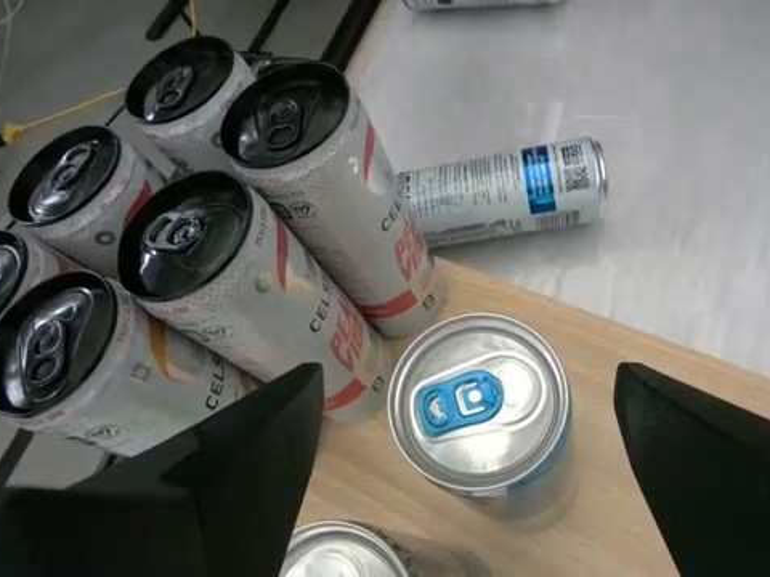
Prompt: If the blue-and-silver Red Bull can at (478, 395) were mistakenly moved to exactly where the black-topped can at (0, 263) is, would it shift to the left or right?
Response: left

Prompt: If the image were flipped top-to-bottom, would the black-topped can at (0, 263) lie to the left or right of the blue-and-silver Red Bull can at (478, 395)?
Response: left

